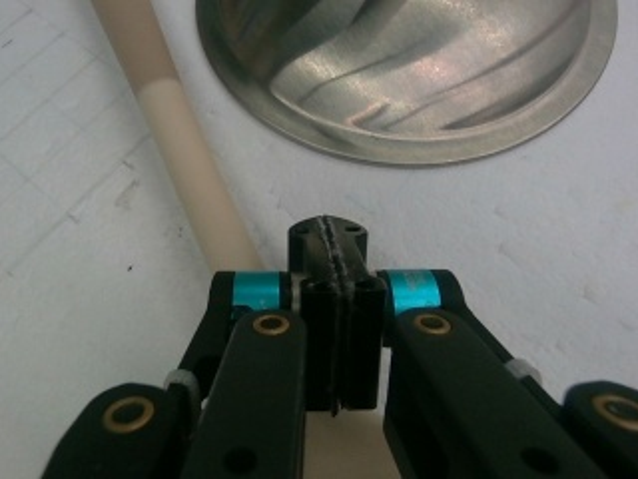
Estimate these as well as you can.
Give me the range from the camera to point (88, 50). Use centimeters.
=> 15.1 centimetres.
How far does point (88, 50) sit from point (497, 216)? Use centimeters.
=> 15.1 centimetres.
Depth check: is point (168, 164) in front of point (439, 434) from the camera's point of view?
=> No.
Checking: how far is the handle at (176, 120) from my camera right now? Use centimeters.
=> 13.4 centimetres.
